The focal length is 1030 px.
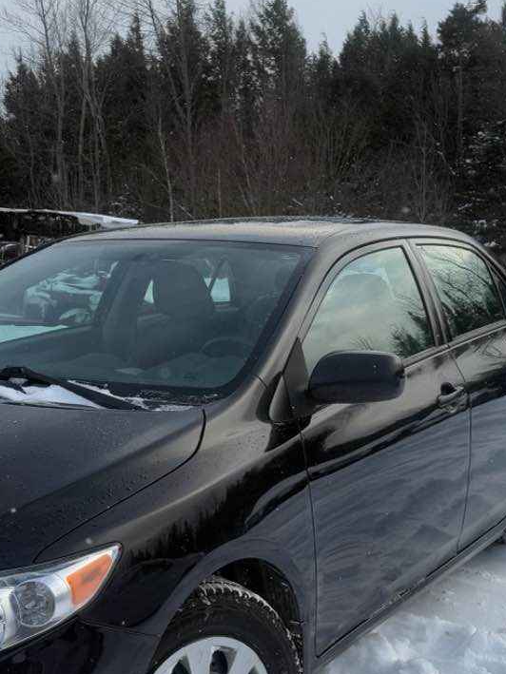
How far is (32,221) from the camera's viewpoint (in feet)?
65.3

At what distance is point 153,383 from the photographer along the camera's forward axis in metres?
2.95

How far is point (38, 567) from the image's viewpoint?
210 centimetres

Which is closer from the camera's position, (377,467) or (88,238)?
(377,467)

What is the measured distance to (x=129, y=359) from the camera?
124 inches

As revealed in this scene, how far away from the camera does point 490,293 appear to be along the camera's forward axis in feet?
14.8

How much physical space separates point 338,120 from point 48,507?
1457 inches

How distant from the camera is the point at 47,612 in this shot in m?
2.08

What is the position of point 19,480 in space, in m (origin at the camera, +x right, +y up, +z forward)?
(-0.54, -0.33, 2.35)

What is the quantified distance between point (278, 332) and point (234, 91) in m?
39.1

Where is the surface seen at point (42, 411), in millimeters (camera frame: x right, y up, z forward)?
(-571, -201, 2761)

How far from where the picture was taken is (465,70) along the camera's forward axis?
45.5m

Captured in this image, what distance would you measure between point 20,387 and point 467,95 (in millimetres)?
43958

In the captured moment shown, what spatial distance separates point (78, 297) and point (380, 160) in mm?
37138

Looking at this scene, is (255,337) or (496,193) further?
(496,193)

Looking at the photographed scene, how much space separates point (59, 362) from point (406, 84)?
1781 inches

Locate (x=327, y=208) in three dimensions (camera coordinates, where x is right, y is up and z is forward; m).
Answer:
(2.16, 3.72, 30.04)

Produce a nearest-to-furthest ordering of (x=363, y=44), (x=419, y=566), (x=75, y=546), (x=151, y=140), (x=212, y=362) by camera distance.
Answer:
(x=75, y=546) < (x=212, y=362) < (x=419, y=566) < (x=151, y=140) < (x=363, y=44)

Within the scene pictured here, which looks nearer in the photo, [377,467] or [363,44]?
[377,467]

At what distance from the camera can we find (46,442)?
8.32 feet

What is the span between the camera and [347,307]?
340 cm

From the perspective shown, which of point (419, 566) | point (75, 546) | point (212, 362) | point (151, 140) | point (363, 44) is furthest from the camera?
point (363, 44)

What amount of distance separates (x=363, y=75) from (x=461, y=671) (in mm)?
45521
